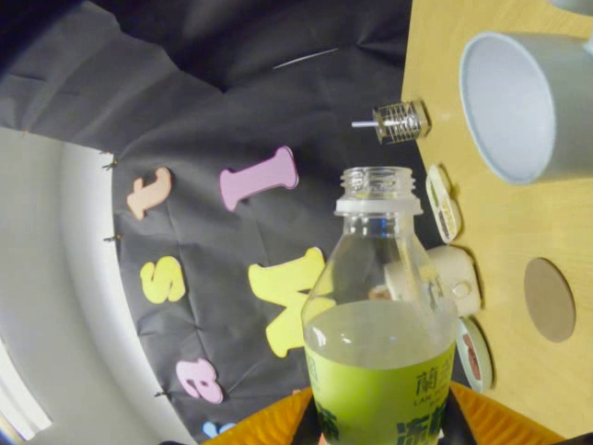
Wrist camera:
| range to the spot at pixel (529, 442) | 4.5 centimeters |
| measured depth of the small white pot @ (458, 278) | 40.9 centimeters |
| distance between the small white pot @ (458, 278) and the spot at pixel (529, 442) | 40.8 centimeters |
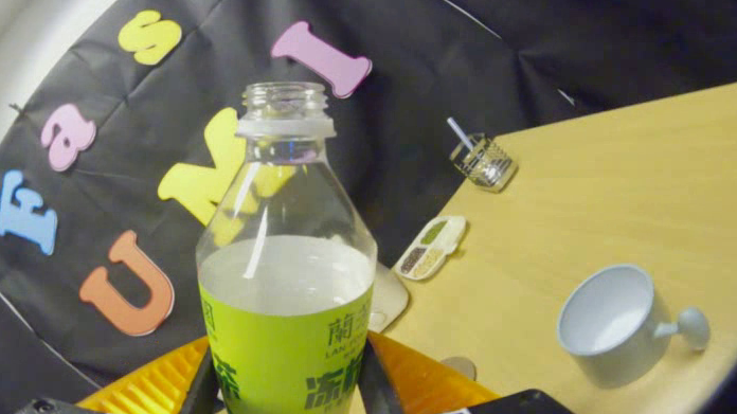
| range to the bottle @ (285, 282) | 8.8 centimeters |
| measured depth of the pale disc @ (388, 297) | 53.3 centimeters |
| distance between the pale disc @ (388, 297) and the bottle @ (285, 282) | 47.0 centimeters |
